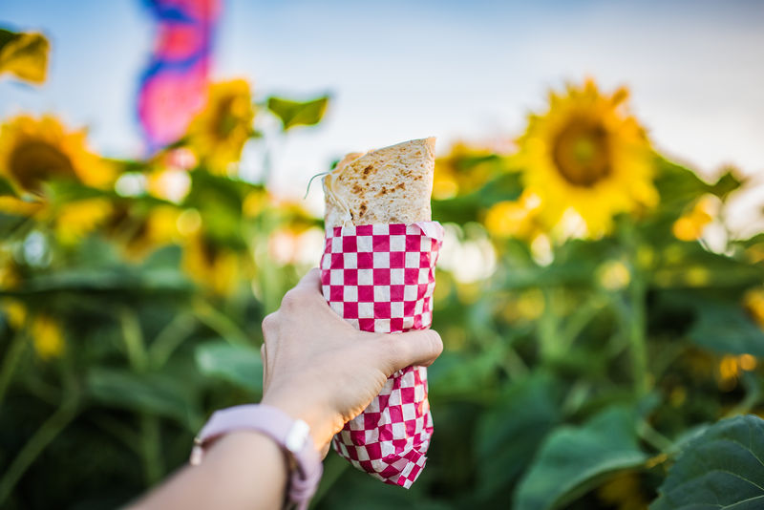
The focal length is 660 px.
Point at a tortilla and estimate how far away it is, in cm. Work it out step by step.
Pixel: (382, 185)
Opposite edges: (326, 206), (434, 166)
Span in the image = sqrt((434 - 326)**2 + (206 - 166)**2) = 115 px
Actual span ~ 7.2 cm
Depth = focal length * actual span / span in the image = 660 * 7.2 / 115 = 41.3 cm
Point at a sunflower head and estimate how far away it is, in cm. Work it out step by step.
Pixel: (587, 159)
Opposite edges: (559, 94), (610, 227)
Span in the image = sqrt((610 - 559)**2 + (227 - 94)**2) = 142 px
Actual span ~ 18.4 cm
Depth = focal length * actual span / span in the image = 660 * 18.4 / 142 = 85.5 cm
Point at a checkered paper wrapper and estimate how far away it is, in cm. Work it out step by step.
Pixel: (386, 306)
Opposite edges: (380, 225), (392, 483)
Span in the image = sqrt((392 - 380)**2 + (483 - 225)**2) = 258 px
Actual span ~ 15.6 cm
Depth = focal length * actual span / span in the image = 660 * 15.6 / 258 = 39.9 cm
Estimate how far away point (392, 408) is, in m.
0.40
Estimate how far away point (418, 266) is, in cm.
40.1
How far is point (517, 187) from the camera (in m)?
0.85
